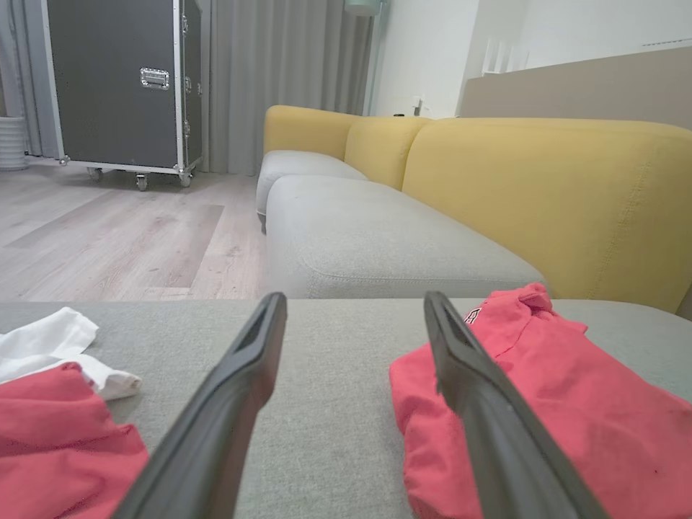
the black wheeled case at x=122, y=80 camera depth: 2078 millimetres
Distance (the yellow backrest at x=561, y=194, the spot at x=82, y=213): 2053 millimetres
line length the black wheeled case at x=122, y=80 to the spot at x=71, y=342: 2383 millimetres
the spot at x=71, y=342 camera distance: 276 millimetres
camera range to the yellow backrest at x=561, y=194: 791 millimetres
the garment at x=576, y=404 vs the spot at x=102, y=153 nearer: The garment at x=576, y=404
